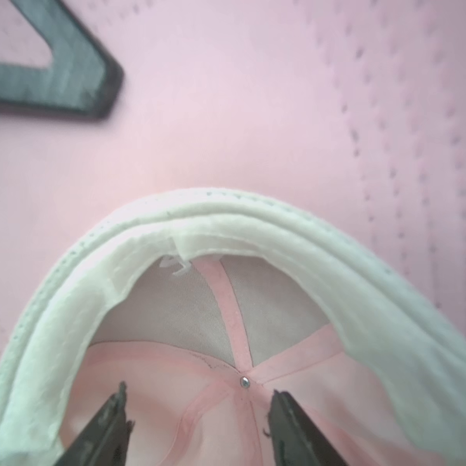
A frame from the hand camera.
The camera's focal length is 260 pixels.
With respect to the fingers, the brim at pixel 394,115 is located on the right.
